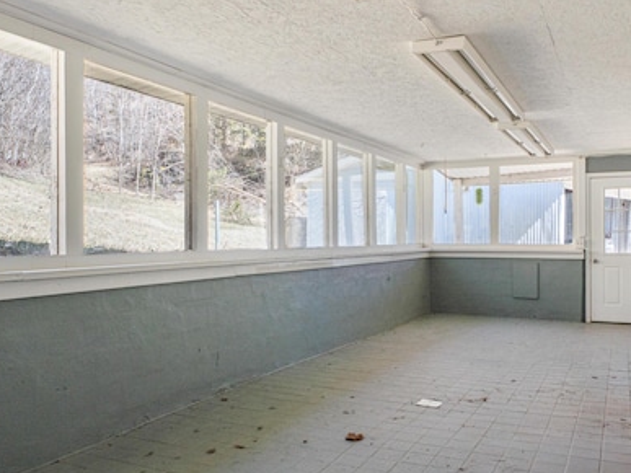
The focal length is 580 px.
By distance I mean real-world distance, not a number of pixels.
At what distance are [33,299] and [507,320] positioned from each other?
6884mm

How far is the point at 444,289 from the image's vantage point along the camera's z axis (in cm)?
923

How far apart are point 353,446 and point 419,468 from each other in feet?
1.59

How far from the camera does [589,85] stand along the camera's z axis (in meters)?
4.64

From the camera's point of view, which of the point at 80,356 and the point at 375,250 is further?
the point at 375,250

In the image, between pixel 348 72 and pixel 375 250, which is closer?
pixel 348 72

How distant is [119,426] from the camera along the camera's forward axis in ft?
12.0

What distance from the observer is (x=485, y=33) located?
3.47 meters

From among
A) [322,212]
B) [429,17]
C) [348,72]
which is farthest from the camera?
[322,212]

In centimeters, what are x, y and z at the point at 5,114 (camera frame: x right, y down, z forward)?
(-169, -66, 316)

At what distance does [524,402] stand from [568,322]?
449cm

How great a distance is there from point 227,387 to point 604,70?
375 centimetres

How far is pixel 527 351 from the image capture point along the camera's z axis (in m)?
6.19

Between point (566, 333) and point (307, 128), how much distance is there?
4.26m

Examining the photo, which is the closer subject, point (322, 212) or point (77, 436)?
point (77, 436)

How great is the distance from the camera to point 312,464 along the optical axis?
3192 mm

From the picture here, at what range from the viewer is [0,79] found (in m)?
3.13

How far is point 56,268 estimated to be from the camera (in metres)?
3.30

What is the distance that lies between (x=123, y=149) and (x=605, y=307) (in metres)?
7.16

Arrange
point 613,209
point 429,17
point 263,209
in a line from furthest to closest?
point 613,209
point 263,209
point 429,17

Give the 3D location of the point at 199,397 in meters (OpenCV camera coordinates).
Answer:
(-0.87, 1.20, 4.37)

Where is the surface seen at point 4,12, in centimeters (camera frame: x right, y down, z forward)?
(-163, -118, 302)

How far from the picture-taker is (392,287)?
7.87 m
